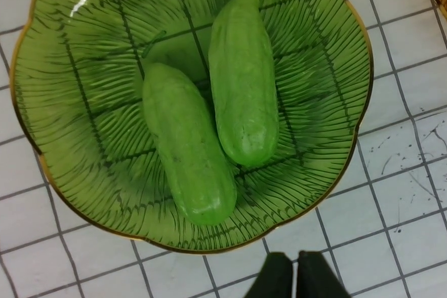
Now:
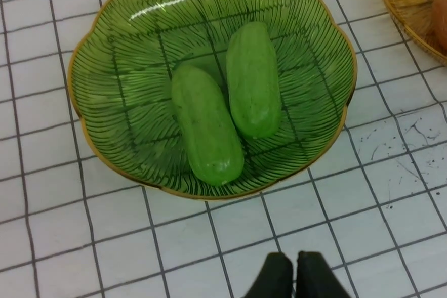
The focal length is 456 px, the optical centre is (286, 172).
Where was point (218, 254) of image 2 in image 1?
[213, 289]
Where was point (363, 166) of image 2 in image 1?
[372, 183]
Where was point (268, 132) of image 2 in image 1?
[264, 159]
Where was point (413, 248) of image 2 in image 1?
[418, 277]
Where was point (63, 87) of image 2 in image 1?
[7, 87]
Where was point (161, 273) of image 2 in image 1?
out of view
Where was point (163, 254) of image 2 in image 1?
[154, 291]
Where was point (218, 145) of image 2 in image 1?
[206, 191]
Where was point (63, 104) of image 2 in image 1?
[11, 113]
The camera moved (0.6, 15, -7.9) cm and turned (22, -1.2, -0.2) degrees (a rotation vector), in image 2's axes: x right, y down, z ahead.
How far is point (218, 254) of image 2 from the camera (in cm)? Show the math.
Match in image 1: (213, 289)
Lens distortion: small
With the camera's turn undone = (213, 289) rotated by (-22, 1.2, 0.2) degrees = (208, 507)
Parallax in y = 507 - 254 = 253 px
Pixels from centre = 507 - 172 = 335 px
Depth = (focal length × move down - pixels from centre × move ahead) / parallax = (456 × 15 - 335 × (-7.9)) / 253 = (6840 - (-2646.5)) / 253 = 9486.5 / 253 = 37.5 cm
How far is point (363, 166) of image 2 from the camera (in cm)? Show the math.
Match in image 1: (372, 183)
Lens distortion: small
With the camera's turn undone = (372, 183) rotated by (-22, 1.2, 0.2) degrees = (390, 370)
Parallax in y = 370 - 166 = 204 px
Pixels from centre = 370 - 172 = 198 px
Depth = (focal length × move down - pixels from centre × move ahead) / parallax = (456 × 15 - 198 × (-7.9)) / 204 = (6840 - (-1564.2)) / 204 = 8404.2 / 204 = 41.2 cm
